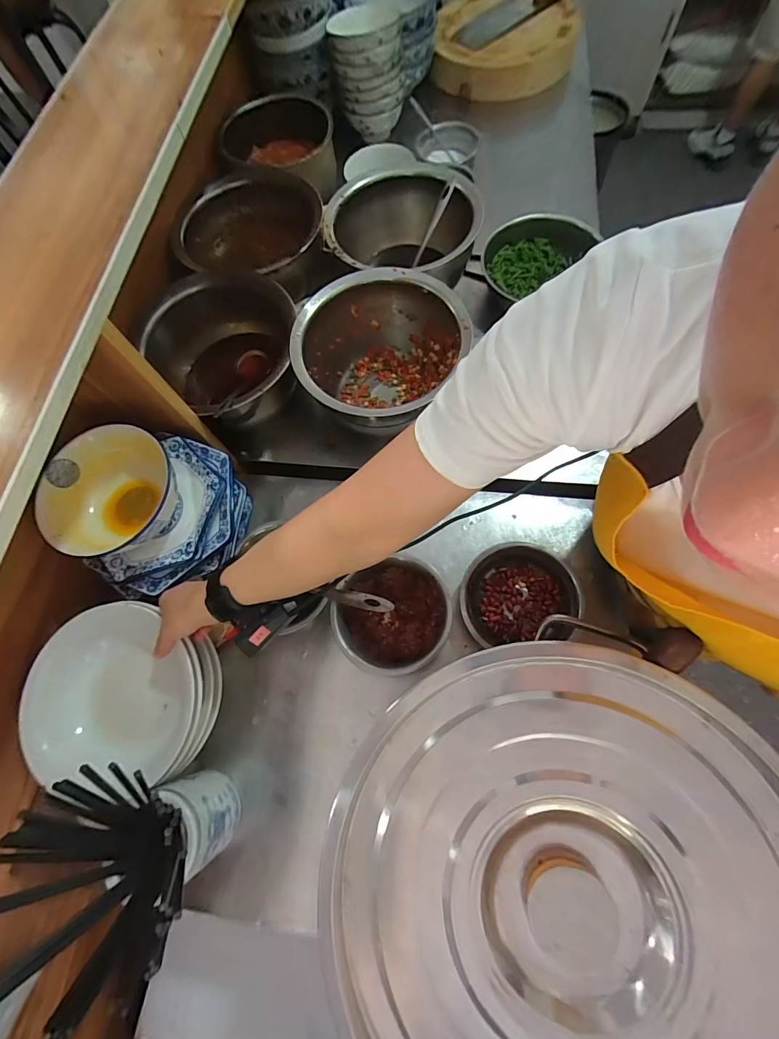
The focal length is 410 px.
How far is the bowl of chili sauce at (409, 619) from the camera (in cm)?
57.1
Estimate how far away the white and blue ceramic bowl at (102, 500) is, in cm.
53.4
